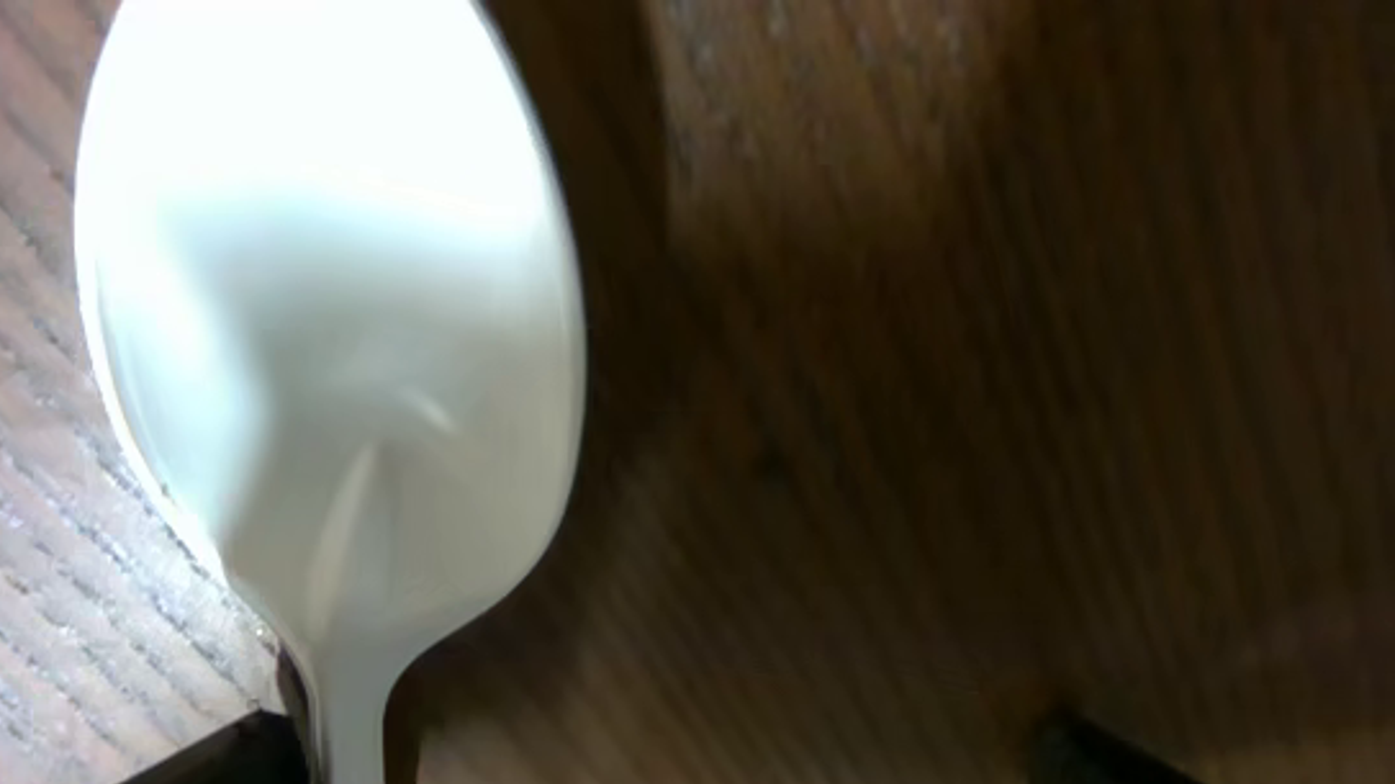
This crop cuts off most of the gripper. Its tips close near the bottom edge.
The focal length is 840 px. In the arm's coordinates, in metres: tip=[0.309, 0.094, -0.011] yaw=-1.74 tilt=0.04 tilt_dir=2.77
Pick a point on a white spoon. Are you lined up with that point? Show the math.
White spoon: pixel (332, 291)
Spot straight below the gripper: (647, 749)
Offset right in the image: about -0.026 m
Offset up in the image: about 0.054 m
Image right, in the arm's axes = (cos(yaw), sin(yaw)) = (cos(-1.74), sin(-1.74)) = (-0.168, -0.986)
Image up, in the arm's axes = (-sin(yaw), cos(yaw)) = (0.986, -0.168)
Move = offset right * image right + offset up * image up = -0.026 * (-0.168, -0.986) + 0.054 * (0.986, -0.168) = (0.058, 0.017) m
New position = tip + move = (0.309, 0.094) + (0.058, 0.017) = (0.367, 0.111) m
Length of the move = sqrt(0.058^2 + 0.017^2) = 0.060 m
Lined up (within 0.02 m)? 0.060 >= 0.02, so no
